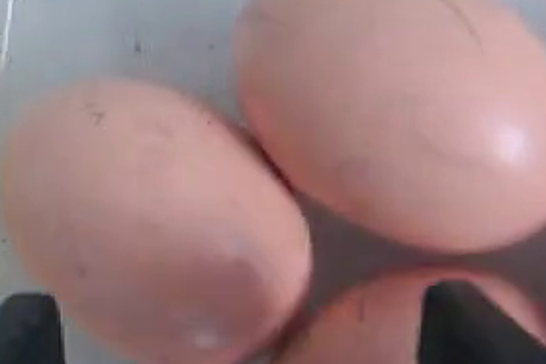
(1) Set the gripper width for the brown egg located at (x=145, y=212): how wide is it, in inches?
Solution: 2.1 in
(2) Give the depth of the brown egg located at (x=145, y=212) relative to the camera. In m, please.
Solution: 0.148 m
